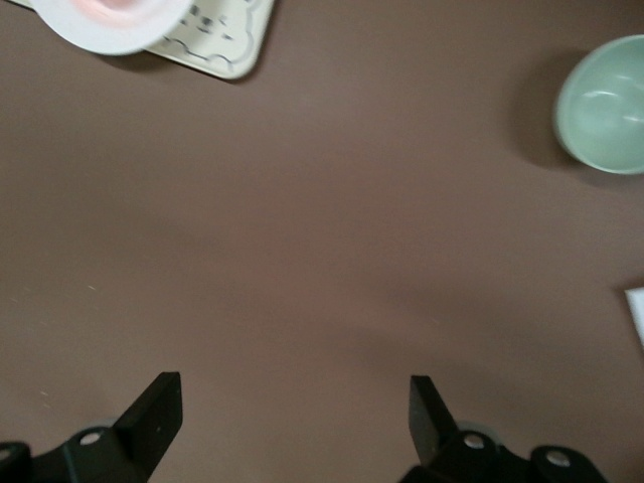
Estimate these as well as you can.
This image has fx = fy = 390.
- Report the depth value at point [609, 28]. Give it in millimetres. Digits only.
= 388
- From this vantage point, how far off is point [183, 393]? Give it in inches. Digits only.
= 21.1
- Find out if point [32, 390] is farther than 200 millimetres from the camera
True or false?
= True.
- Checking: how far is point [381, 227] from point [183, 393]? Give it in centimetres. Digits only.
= 35.6
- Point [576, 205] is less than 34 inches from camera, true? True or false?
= True.
